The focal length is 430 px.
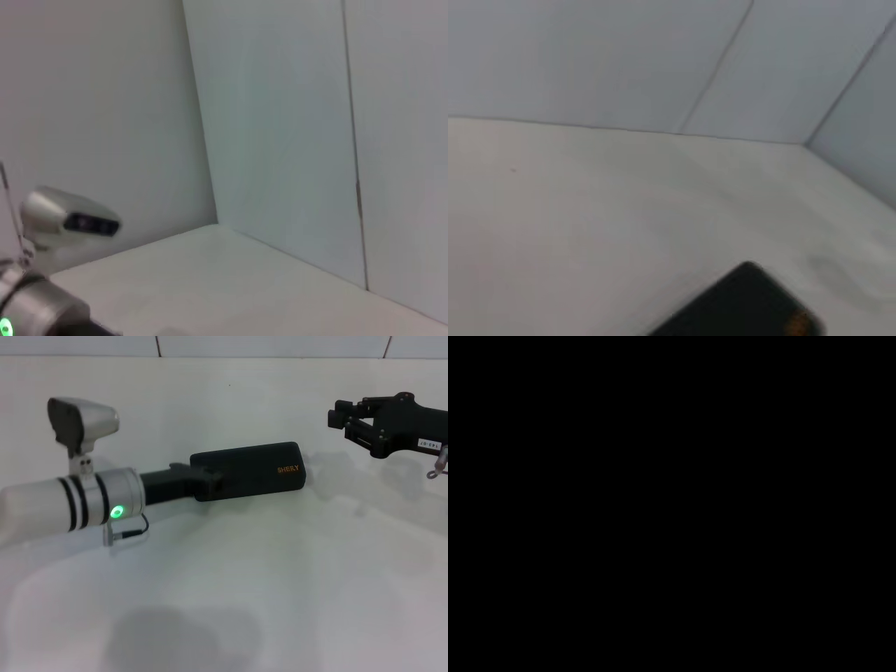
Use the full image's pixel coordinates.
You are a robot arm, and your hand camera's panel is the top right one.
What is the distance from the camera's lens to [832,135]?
769mm

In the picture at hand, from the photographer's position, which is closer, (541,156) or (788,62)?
(541,156)

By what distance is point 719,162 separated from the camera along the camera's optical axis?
51.3 cm

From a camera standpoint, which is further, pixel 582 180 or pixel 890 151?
pixel 890 151

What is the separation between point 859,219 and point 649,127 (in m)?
0.319

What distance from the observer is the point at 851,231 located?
52.5 cm

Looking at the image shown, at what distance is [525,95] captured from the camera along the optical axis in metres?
0.354

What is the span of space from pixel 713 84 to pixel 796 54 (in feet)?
0.489

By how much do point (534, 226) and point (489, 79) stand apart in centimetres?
13.1

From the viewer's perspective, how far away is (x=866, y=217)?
0.599 m

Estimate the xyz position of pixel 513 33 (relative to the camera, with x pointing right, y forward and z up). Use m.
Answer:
(-0.111, 0.312, 0.099)

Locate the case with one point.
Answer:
(742, 302)

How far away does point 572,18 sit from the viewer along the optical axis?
0.332 meters

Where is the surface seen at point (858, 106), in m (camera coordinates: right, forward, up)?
(0.330, 0.746, 0.110)

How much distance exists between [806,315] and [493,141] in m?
0.261

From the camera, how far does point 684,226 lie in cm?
34.8

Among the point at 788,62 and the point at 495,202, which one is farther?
the point at 788,62

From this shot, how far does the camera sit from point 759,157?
60.4cm
